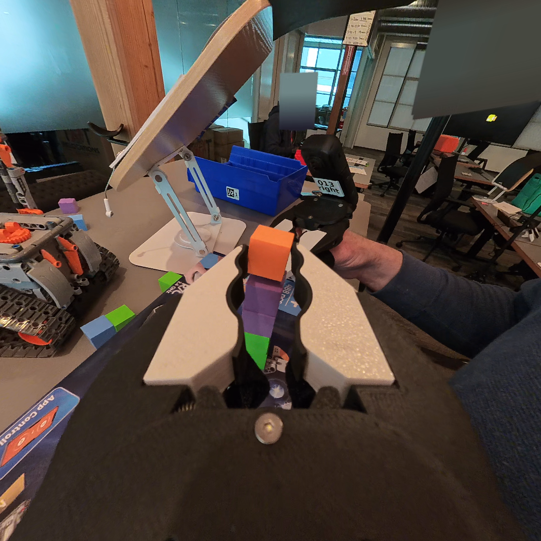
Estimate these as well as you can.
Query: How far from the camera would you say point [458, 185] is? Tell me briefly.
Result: From where the picture was taken, point [458, 185] is about 4423 mm away.
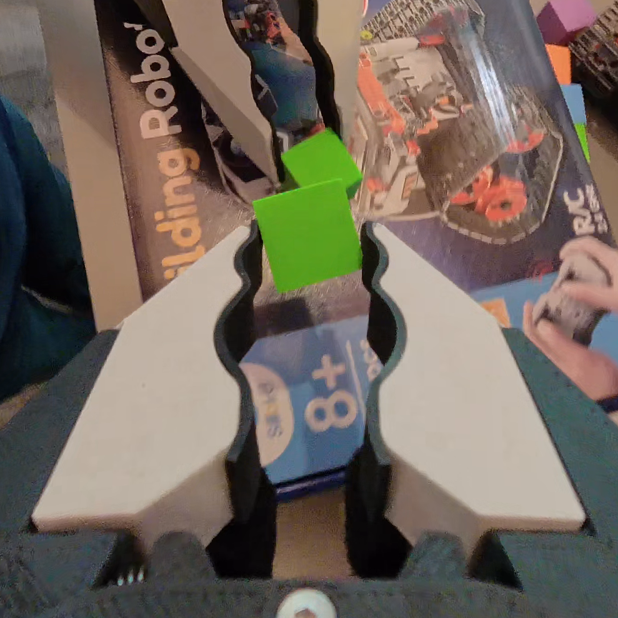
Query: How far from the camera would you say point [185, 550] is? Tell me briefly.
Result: From where the picture was taken, point [185, 550] is about 61 mm away.
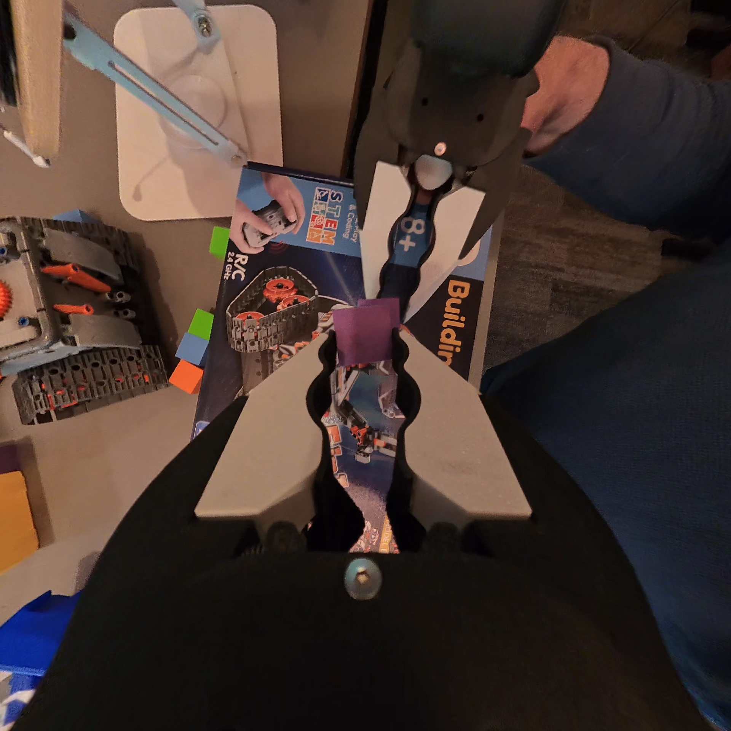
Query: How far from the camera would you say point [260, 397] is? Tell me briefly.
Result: From where the picture was taken, point [260, 397] is about 93 mm away.
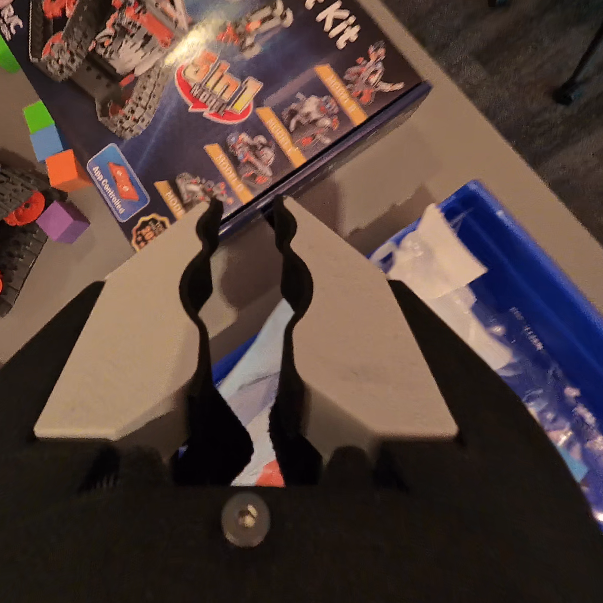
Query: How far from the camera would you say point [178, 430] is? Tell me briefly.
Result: From where the picture was taken, point [178, 430] is about 73 mm away.
